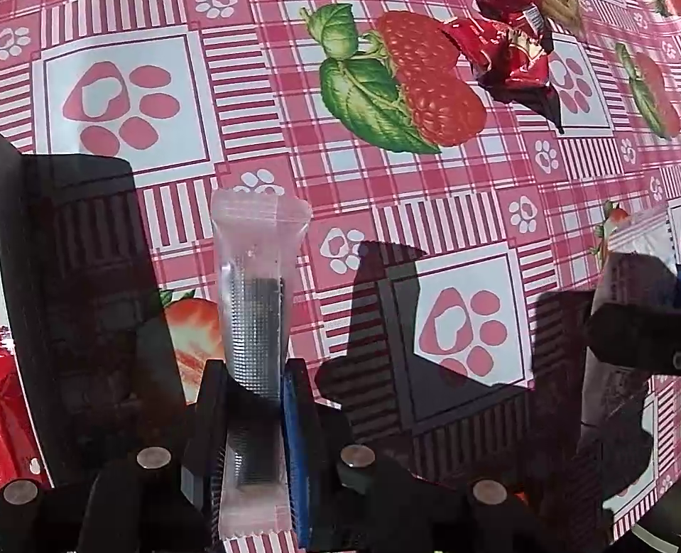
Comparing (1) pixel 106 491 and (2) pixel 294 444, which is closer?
(1) pixel 106 491

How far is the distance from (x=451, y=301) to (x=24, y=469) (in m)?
0.180

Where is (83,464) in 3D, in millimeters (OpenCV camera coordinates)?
(-94, 74, 134)

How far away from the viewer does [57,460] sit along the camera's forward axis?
110mm

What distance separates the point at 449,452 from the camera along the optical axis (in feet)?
0.602

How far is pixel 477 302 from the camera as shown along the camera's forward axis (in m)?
0.192

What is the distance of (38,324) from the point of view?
0.128 meters

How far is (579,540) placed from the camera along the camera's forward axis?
21.4 centimetres

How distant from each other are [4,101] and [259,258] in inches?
5.34

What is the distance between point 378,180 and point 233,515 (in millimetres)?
139

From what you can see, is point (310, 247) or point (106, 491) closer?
point (106, 491)

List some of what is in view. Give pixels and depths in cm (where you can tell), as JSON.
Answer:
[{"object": "clear packet", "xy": [257, 318]}, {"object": "tablecloth", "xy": [334, 177], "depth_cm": 17.4}]

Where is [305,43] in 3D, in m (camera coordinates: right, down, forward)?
(-0.012, -0.103, 0.175)

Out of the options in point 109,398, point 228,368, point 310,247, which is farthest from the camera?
point 310,247

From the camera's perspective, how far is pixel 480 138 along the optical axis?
19.9 centimetres

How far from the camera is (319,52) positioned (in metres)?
0.177

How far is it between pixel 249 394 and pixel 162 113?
11.5 centimetres

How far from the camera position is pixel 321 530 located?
0.068 metres
